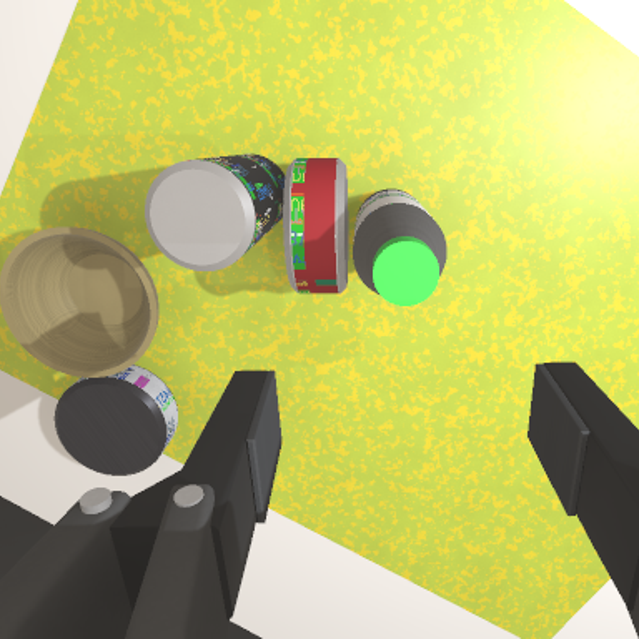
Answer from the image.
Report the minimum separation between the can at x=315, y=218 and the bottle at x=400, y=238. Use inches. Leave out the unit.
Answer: 0.2
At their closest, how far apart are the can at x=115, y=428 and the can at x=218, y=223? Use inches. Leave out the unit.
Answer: 5.4
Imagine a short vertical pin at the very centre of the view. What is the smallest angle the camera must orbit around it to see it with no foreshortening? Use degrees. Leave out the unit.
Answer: 71
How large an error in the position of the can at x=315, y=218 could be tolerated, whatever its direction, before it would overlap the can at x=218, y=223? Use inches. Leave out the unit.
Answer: 0.2
